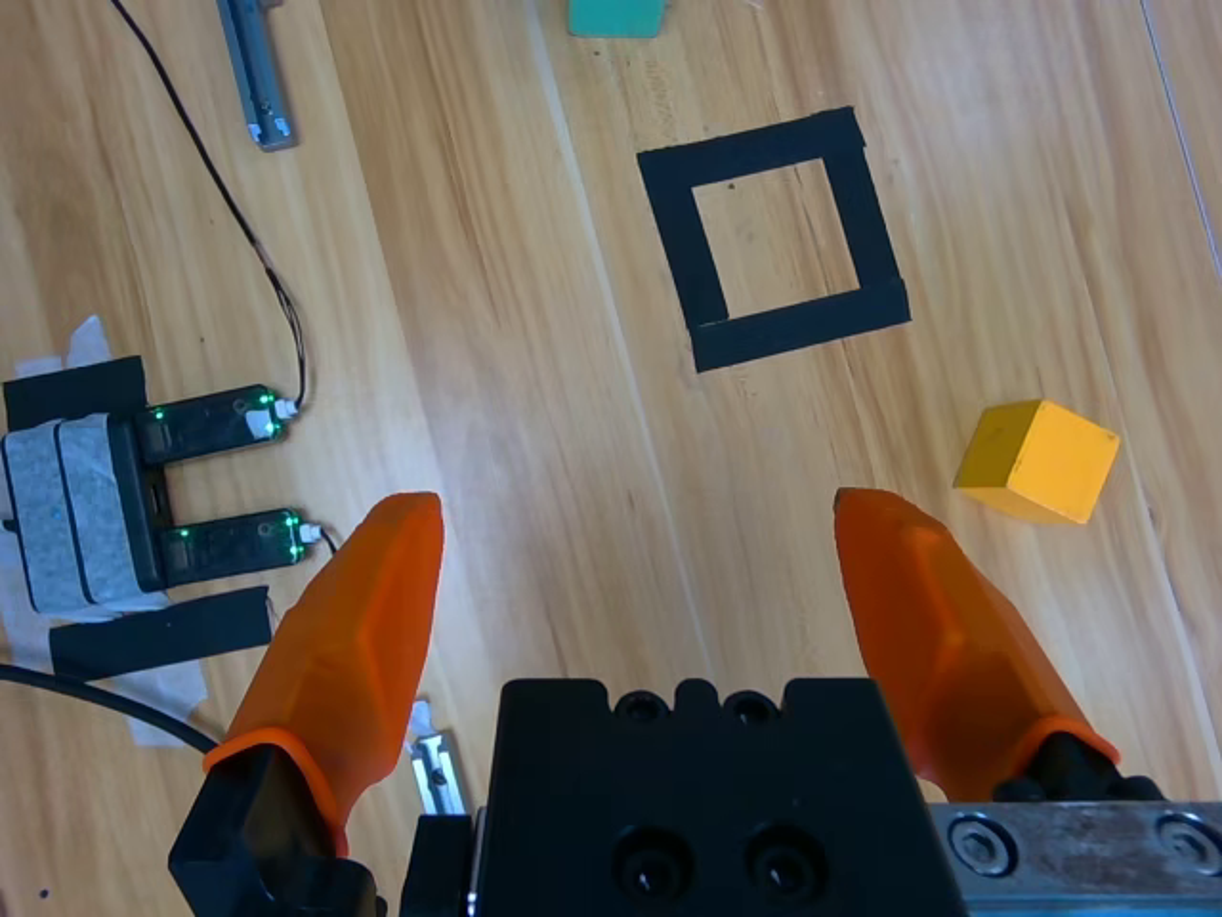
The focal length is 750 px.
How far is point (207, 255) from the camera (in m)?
0.316
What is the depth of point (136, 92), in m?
0.316
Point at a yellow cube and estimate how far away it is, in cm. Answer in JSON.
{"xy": [1037, 463], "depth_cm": 30.0}
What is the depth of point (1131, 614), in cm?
34.2
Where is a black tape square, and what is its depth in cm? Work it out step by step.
Location: (829, 134)
Edge pixels: (746, 132), (805, 346)
Span in pixels = √((805 - 746)² + (346 - 132)²) = 222 px
Physical span ≈ 10.0 cm
Distance from the camera = focal length × physical span / span in pixels = 750 × 10.0 / 222 = 33.8 cm
